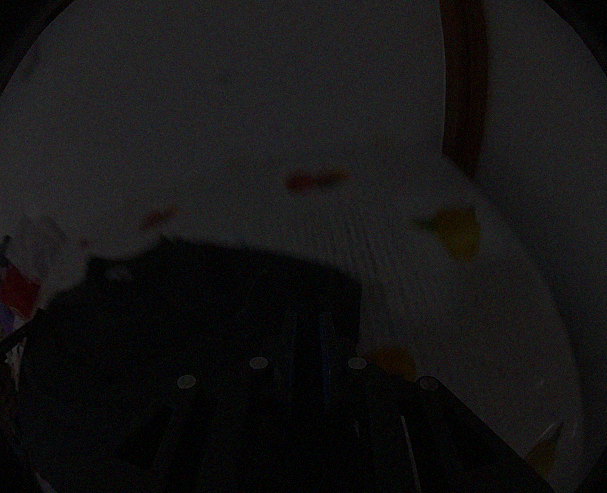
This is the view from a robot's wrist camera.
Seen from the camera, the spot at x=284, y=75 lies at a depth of 23.3 centimeters.
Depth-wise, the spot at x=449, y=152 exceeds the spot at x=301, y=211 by 6.3 centimeters.
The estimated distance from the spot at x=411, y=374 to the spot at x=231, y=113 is 35.3 centimeters.
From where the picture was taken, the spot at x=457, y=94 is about 22.7 centimeters away.
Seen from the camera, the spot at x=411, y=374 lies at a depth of 12.6 centimeters.
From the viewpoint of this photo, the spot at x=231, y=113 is 27.0 centimeters away.
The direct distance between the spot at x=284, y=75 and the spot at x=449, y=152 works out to 28.4 centimeters.
